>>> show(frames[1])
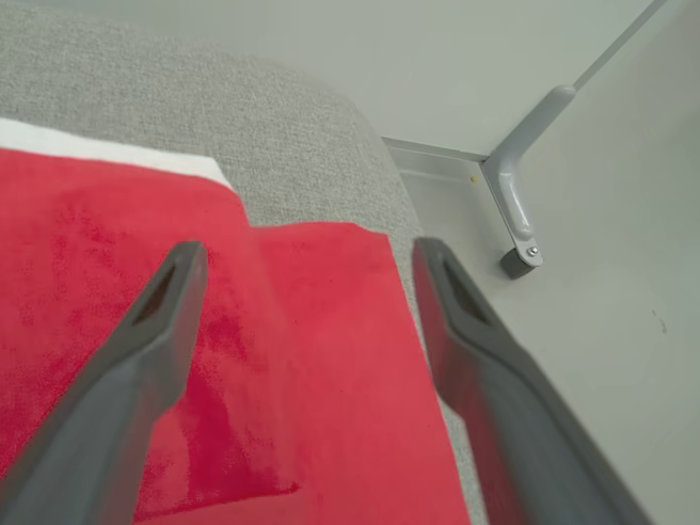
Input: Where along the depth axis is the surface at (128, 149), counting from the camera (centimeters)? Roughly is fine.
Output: 20 centimetres
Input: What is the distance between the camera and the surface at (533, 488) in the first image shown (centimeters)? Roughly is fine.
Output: 7 centimetres
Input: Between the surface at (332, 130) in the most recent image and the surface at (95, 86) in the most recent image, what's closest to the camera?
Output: the surface at (95, 86) in the most recent image
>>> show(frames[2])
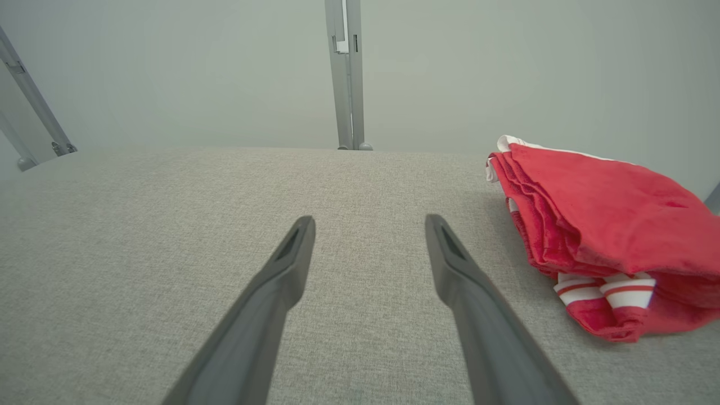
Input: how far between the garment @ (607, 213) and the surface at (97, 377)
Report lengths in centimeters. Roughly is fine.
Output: 36 centimetres
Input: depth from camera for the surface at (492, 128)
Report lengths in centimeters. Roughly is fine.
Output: 65 centimetres
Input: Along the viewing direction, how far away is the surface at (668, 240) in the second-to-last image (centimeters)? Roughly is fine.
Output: 136 centimetres
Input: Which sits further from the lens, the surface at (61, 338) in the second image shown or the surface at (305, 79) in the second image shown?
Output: the surface at (305, 79) in the second image shown
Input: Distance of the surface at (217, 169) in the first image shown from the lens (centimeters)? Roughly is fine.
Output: 22 centimetres
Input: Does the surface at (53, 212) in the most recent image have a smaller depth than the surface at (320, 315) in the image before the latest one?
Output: no
